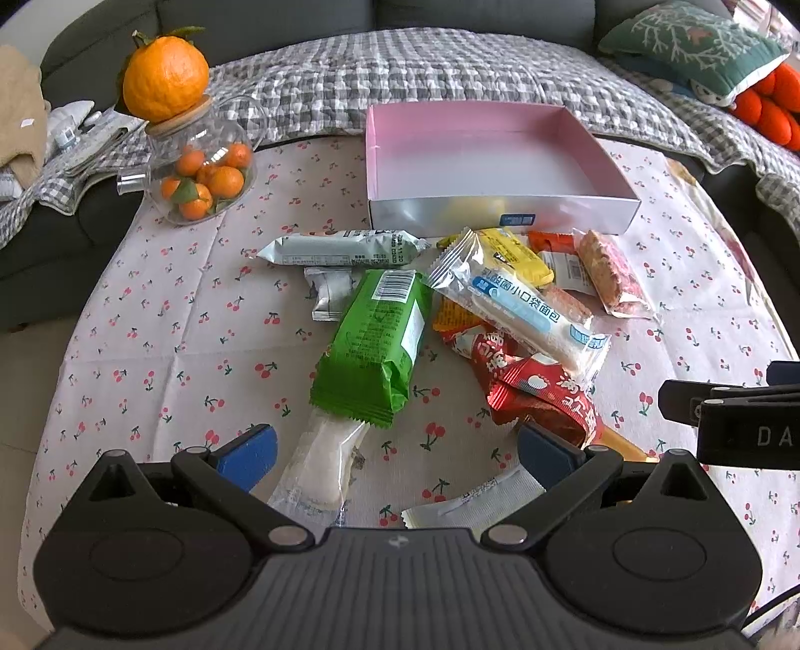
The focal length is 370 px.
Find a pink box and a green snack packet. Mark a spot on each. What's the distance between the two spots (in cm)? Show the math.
Pink box: at (445, 165), depth ≈ 37.6 cm
Green snack packet: at (362, 380), depth ≈ 20.0 cm
Offset across the image ≈ 22.5 cm
Depth offset = 37.6 − 20.0 = 17.6 cm
Total distance = √(offset across the image² + depth offset²) = √(22.5² + 17.6²) = 28.6 cm
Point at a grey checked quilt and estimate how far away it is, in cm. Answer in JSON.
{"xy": [315, 86], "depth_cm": 40.6}
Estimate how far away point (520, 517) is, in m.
0.064
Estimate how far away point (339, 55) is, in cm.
50.5
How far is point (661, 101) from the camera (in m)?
0.504
